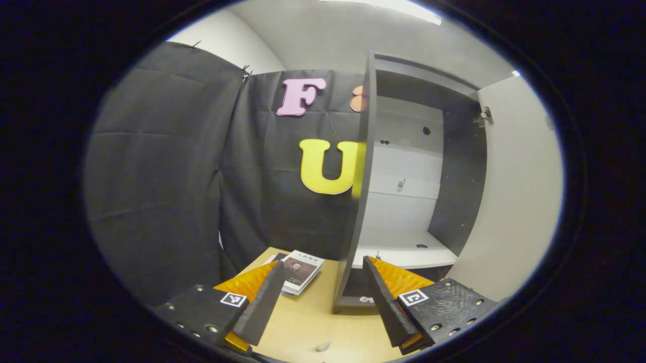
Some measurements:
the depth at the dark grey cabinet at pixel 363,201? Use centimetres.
Roughly 32.3 centimetres.
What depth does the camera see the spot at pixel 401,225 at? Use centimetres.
Roughly 60.6 centimetres.
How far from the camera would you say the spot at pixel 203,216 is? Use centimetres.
Roughly 72.6 centimetres.
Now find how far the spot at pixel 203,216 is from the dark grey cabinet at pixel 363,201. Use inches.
Roughly 35.0 inches.
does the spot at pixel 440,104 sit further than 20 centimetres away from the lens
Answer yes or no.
Yes.
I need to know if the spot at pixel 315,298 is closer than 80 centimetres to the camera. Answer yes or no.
Yes.
